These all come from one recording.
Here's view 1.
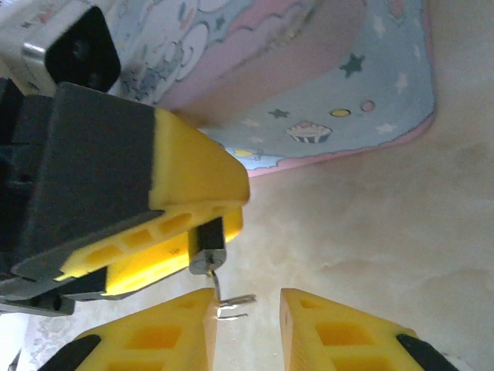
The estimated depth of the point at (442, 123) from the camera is 11 centimetres.
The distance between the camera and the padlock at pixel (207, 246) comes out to 11 centimetres.
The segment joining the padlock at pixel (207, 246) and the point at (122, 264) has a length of 3 centimetres.
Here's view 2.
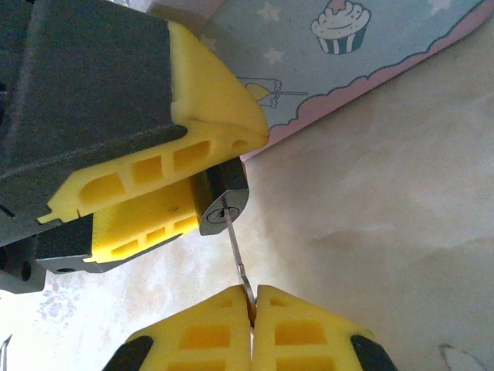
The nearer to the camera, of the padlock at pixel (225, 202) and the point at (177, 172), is the point at (177, 172).
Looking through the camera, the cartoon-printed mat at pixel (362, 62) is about 10 centimetres away.
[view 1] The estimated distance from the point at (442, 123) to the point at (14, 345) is 79 centimetres.
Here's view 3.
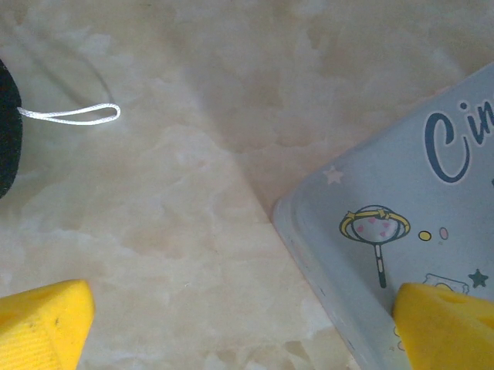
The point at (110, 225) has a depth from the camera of 17 centimetres.
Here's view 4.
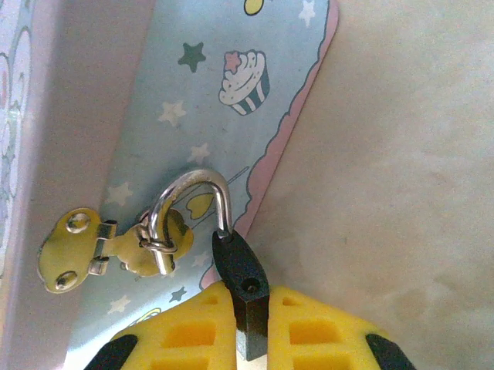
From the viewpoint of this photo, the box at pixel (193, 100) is 7 centimetres away.
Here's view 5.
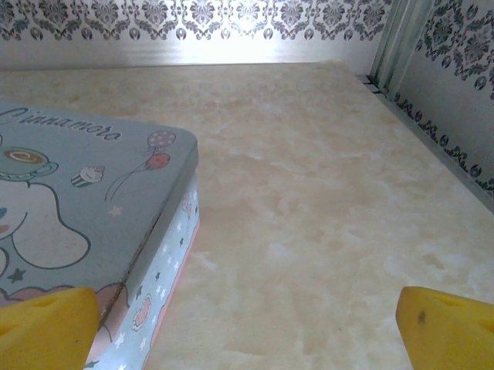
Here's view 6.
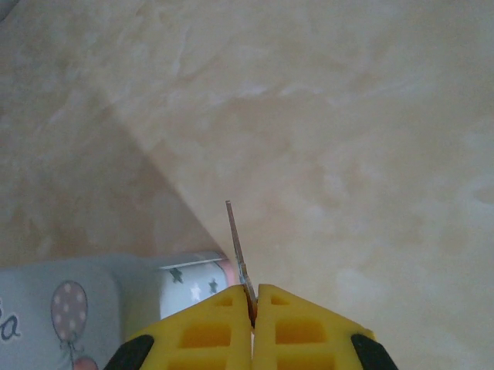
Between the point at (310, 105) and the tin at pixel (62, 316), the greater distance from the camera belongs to the point at (310, 105).
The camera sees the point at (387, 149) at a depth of 13 centimetres.
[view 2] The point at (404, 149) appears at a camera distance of 10 centimetres.
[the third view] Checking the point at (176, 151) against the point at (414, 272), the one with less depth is the point at (414, 272).
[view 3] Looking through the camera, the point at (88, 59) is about 18 centimetres away.
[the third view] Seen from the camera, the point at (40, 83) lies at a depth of 18 centimetres.
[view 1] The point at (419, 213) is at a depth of 11 centimetres.
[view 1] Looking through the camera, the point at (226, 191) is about 10 centimetres away.
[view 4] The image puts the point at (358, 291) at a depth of 9 centimetres.
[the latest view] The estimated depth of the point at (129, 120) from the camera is 19 centimetres.
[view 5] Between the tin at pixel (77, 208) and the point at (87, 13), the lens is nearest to the tin at pixel (77, 208).
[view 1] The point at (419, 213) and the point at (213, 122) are 8 centimetres apart.
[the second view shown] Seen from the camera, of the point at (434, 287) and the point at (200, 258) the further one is the point at (200, 258).
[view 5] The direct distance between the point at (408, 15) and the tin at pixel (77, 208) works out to 47 centimetres.
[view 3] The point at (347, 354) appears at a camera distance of 16 centimetres.
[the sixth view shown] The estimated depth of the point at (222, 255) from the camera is 15 centimetres.
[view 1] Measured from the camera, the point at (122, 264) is 11 centimetres away.
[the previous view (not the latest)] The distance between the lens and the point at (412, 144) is 32 centimetres.
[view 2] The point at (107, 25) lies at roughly 7 centimetres from the camera.
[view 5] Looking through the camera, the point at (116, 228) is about 13 centimetres away.
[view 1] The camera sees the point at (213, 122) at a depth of 10 centimetres.
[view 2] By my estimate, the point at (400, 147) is 10 centimetres from the camera.
